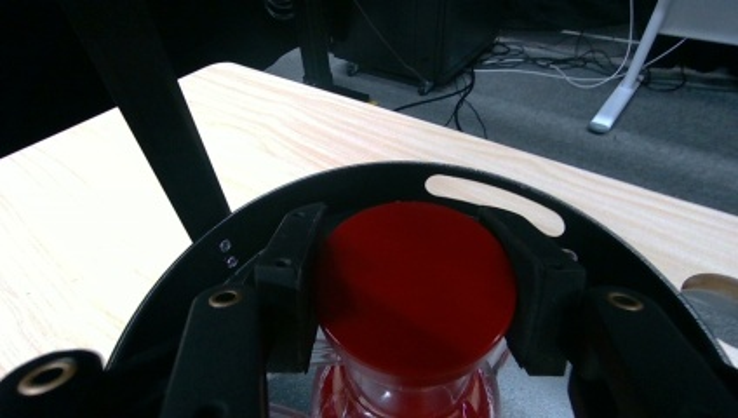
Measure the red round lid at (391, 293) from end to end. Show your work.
Actual size ~ 4.0 cm
Edge pixels: (317, 293), (514, 293)
Apparent size = 514 - 317 = 197 px
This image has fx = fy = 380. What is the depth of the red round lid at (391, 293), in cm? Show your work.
Distance = focal length * actual size / apparent size = 380 * 4.0 / 197 = 7.7 cm
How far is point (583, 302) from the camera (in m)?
0.070
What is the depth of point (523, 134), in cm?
143.9
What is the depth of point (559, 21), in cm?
183.1
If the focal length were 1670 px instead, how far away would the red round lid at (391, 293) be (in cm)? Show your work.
Distance = focal length * actual size / apparent size = 1670 * 4.0 / 197 = 33.9 cm
